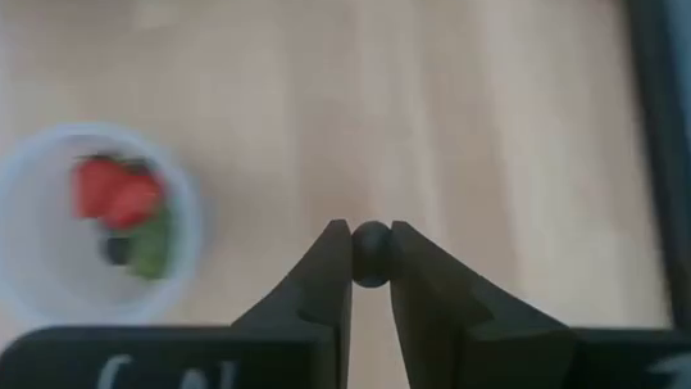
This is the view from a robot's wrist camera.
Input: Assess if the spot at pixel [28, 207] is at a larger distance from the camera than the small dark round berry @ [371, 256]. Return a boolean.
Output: True
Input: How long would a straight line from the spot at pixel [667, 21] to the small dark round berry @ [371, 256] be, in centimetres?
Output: 30.8
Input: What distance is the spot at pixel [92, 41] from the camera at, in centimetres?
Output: 26.6
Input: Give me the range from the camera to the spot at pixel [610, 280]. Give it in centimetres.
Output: 30.1
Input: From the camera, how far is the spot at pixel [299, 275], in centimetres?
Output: 7.5
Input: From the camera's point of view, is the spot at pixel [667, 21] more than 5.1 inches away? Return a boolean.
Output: True
